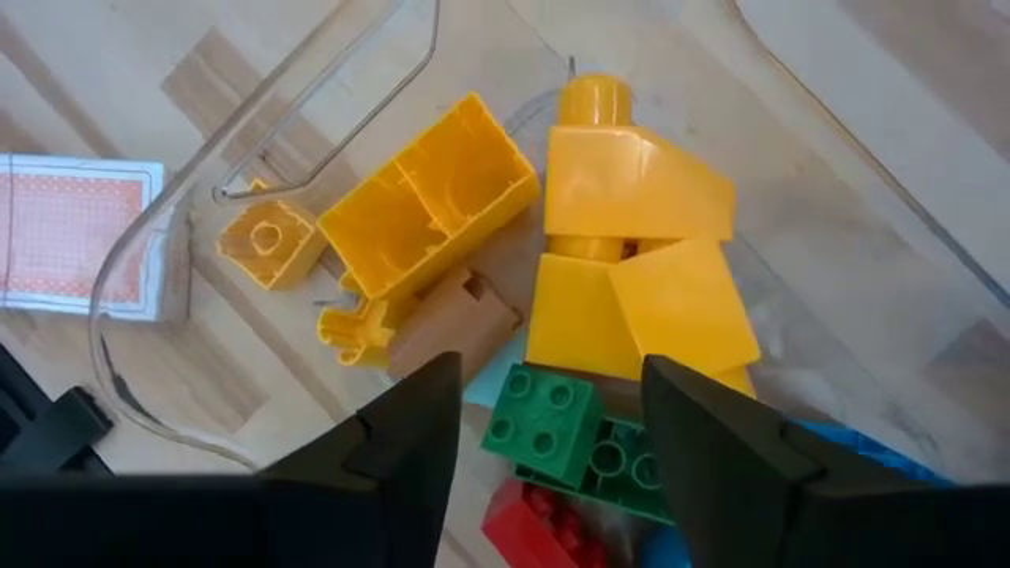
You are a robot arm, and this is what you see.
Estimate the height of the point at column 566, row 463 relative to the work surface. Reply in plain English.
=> It's 1.7 inches up.
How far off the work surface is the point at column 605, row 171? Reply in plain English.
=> It's 1.4 inches up.
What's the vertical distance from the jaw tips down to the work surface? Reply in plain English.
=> The tips are 4.1 inches up.
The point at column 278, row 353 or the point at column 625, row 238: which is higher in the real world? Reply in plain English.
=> The point at column 625, row 238 is higher.
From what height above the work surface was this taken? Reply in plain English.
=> It's 8.4 inches up.
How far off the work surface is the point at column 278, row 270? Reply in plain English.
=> It's 0.8 inches up.
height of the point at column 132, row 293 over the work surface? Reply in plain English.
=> Its height is 0.7 inches.
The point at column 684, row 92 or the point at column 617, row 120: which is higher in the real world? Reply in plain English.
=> The point at column 617, row 120 is higher.
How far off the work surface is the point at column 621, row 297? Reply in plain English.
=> Its height is 1.7 inches.
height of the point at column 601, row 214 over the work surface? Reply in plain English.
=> Its height is 1.4 inches.
